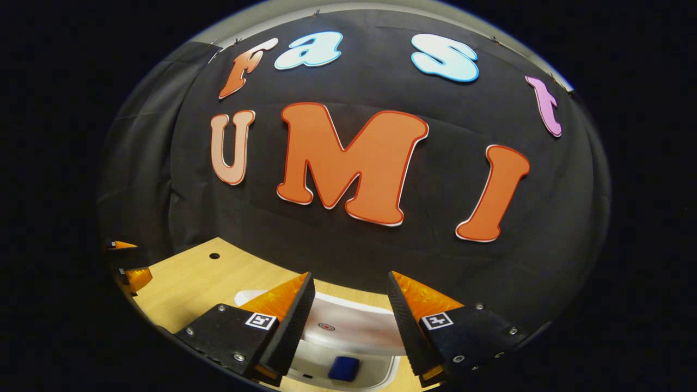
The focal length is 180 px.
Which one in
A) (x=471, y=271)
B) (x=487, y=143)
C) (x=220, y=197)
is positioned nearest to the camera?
(x=487, y=143)

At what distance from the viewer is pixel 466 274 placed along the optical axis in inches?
14.96

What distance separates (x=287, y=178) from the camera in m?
0.401

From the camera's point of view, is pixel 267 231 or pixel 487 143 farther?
pixel 267 231

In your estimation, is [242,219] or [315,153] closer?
[315,153]

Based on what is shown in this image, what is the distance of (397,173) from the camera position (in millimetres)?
333

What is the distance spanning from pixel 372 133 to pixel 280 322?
0.343m

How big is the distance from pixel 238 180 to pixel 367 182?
39.2 centimetres

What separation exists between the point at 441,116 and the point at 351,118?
185 mm

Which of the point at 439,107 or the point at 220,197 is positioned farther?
the point at 220,197

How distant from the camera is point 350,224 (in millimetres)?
406

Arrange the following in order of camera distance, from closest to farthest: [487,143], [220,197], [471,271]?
1. [487,143]
2. [471,271]
3. [220,197]

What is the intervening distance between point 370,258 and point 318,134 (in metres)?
0.362

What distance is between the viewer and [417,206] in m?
0.354

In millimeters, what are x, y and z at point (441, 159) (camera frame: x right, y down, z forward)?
(186, -93, 307)

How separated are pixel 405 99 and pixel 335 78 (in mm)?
160

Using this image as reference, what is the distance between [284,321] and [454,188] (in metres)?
0.377

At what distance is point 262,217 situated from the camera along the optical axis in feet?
1.582

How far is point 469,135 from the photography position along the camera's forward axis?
0.273 meters

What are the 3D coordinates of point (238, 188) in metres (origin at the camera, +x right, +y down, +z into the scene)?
(-0.350, -0.042, 0.468)

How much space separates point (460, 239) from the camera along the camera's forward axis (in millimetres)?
354

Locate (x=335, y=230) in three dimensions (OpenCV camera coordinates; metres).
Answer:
(-0.035, 0.083, 0.423)

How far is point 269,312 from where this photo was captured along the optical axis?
0.076m
